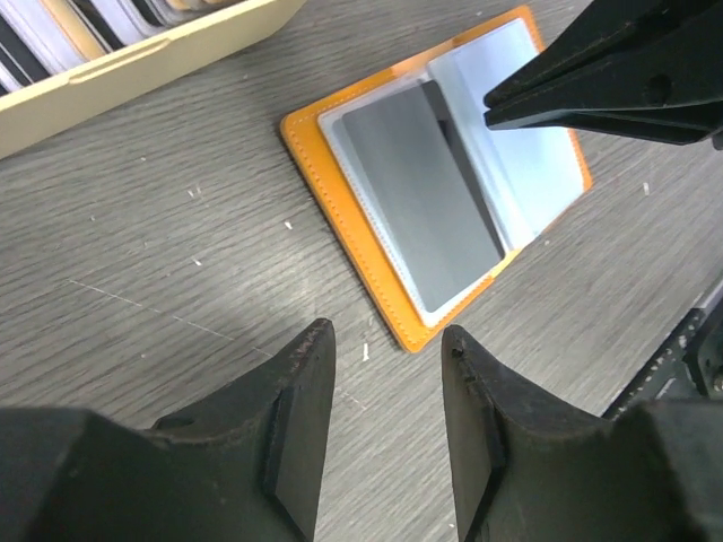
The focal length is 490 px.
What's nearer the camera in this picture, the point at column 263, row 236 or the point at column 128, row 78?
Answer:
the point at column 128, row 78
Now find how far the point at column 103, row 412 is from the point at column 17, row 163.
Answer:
about 7.4cm
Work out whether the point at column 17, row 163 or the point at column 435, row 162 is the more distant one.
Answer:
the point at column 435, row 162
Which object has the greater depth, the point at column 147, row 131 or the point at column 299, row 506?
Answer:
the point at column 147, row 131
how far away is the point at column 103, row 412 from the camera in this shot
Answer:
about 14.7cm
